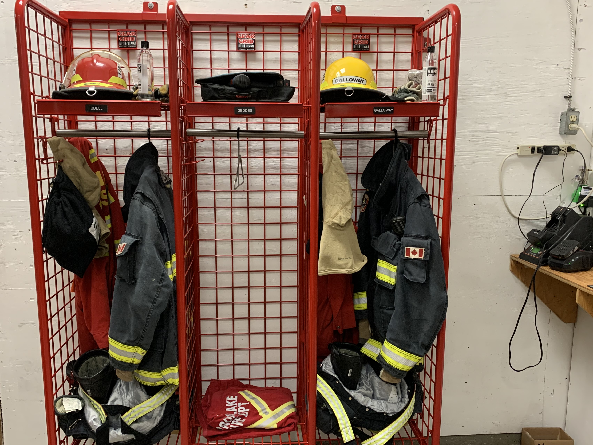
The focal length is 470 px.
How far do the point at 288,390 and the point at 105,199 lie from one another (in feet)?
4.09

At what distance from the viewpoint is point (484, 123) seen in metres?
2.35

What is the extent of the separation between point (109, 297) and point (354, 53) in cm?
158

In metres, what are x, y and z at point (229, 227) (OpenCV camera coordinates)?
(-0.33, 0.03, 2.32)

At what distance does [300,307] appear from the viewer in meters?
2.33

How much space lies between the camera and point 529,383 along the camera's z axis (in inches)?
100

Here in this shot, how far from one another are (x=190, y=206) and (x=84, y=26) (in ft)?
3.10

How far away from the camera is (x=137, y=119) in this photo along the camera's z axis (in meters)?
2.20

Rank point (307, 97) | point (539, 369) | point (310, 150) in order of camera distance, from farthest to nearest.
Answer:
point (539, 369), point (307, 97), point (310, 150)

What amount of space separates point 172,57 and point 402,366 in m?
1.46

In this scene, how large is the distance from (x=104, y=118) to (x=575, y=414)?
2809mm

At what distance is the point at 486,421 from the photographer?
2.55 meters

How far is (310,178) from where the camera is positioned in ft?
5.85

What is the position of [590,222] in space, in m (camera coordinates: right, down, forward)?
(1.36, 0.00, 2.20)

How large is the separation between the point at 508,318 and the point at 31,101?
2476mm

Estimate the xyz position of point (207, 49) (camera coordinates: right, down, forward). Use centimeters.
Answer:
(-42, -80, 221)

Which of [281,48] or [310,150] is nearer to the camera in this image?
[310,150]

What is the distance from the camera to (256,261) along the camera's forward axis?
2354 millimetres

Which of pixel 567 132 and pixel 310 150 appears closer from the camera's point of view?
pixel 310 150

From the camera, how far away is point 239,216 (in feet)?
7.59

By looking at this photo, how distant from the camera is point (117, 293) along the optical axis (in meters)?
1.78

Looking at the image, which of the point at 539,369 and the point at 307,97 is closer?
the point at 307,97

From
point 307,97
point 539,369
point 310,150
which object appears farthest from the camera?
point 539,369
